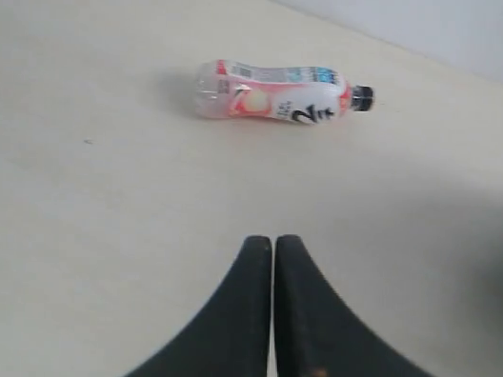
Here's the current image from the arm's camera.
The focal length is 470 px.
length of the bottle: 20.7 cm
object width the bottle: 5.8 cm
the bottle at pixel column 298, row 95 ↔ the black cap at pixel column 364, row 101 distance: 8.7 cm
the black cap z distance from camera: 55.6 cm
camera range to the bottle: 52.1 cm
